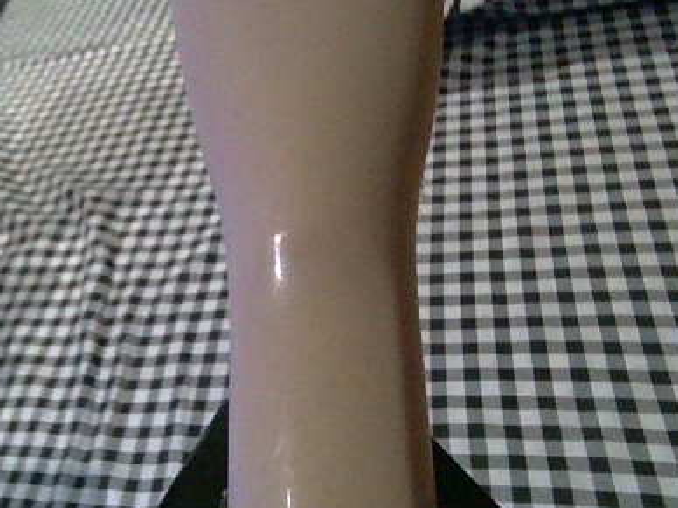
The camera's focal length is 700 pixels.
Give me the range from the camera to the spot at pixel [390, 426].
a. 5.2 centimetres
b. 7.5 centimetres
b

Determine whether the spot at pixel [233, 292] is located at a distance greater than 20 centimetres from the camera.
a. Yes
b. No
b

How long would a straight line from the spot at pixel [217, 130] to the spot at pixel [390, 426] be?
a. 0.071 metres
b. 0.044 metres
b

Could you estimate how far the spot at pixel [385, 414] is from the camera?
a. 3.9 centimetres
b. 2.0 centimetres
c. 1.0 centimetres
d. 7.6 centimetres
d

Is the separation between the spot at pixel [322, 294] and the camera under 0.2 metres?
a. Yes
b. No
a

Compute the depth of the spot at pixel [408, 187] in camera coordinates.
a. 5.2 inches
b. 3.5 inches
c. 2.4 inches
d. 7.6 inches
b

